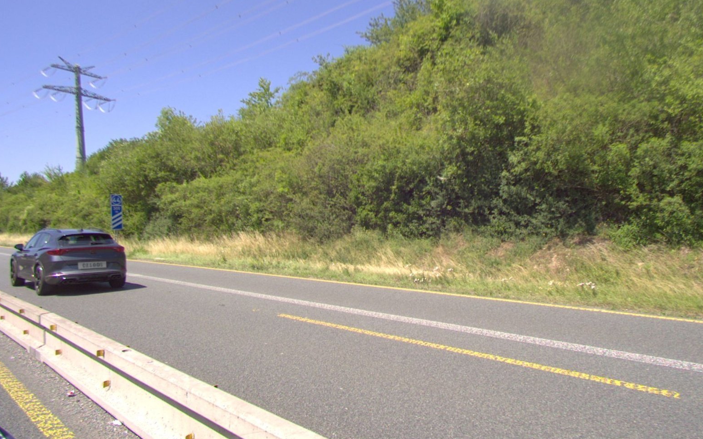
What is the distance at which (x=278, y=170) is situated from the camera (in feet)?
71.5

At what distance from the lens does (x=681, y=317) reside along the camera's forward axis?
22.5 feet

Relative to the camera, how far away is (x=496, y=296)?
9309 mm

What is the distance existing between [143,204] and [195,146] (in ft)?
21.3

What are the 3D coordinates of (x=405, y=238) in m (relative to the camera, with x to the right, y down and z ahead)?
(1.88, 0.63, 15.54)

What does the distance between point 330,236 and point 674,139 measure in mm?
11548

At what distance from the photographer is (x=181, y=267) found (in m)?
18.9

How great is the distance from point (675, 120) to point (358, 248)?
33.3 ft

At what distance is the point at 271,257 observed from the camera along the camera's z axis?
18.1m

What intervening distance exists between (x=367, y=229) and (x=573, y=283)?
841 centimetres

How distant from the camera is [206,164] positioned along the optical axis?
1051 inches

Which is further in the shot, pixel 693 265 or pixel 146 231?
pixel 146 231

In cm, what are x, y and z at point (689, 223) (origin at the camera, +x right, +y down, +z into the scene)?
(760, 9, 992)

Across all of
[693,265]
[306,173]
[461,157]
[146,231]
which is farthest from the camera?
[146,231]

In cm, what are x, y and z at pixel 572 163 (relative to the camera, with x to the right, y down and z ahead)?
(567, -139, 1139)

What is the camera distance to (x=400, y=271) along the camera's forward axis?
12208 mm

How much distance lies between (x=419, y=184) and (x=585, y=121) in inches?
219

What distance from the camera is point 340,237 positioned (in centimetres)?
1768

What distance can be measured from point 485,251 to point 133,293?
9230 mm

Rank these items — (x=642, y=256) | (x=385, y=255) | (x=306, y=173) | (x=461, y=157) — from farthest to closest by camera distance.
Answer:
(x=306, y=173)
(x=385, y=255)
(x=461, y=157)
(x=642, y=256)

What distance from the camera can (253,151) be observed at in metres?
27.0

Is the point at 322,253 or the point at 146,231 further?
the point at 146,231

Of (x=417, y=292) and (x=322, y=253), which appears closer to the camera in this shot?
(x=417, y=292)
